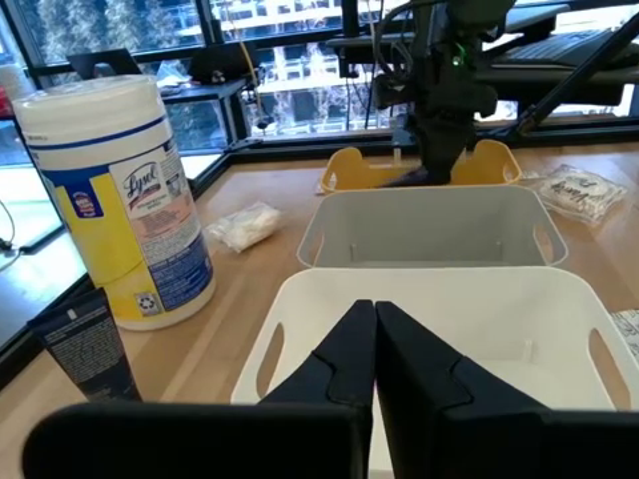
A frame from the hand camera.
Poking the white tray at (515, 314) so it moves toward the image's vertical centre line: left or right side?
right

If the white tray at (515, 314) were pushed to the left in the image, would it end up nearer the photo's centre?
yes

